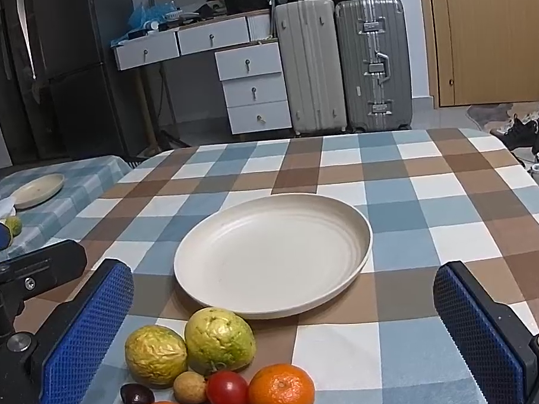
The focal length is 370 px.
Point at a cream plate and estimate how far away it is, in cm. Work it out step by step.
Position in the image: (278, 255)
Endpoints: (178, 282), (371, 231)
Apparent span = √((371 − 178)² + (282 − 231)²) = 200 px
True span ≈ 19.4 cm
Distance from the camera = focal length × true span ÷ apparent span = 370 × 19.4 ÷ 200 = 35.9 cm
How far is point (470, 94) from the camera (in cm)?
224.6
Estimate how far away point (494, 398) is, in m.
0.06
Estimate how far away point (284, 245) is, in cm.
38.5
